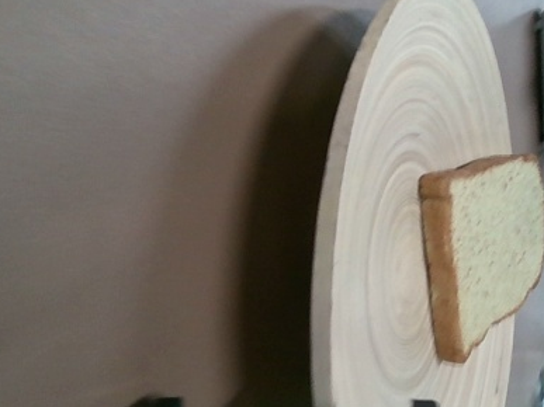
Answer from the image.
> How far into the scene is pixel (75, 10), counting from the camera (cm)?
About 13.9 centimetres.
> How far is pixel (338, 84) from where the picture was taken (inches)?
About 10.1 inches.
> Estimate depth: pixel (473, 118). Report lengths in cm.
About 34.3 centimetres.
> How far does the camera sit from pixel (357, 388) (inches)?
About 8.5 inches.
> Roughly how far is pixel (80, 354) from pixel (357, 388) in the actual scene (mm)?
About 118 millimetres.
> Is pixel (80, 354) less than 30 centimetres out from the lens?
Yes.
